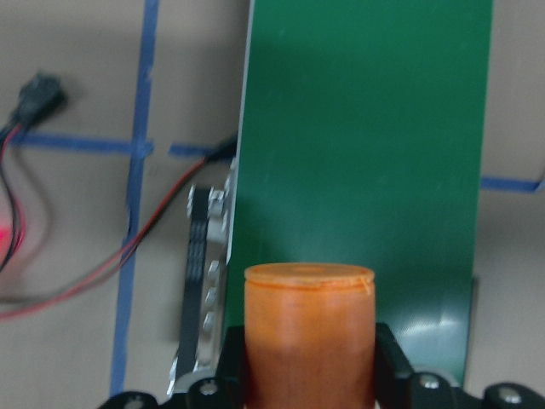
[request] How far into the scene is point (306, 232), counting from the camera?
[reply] 225 millimeters.
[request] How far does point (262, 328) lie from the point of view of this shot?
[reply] 134 millimeters.
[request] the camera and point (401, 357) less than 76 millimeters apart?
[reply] No.
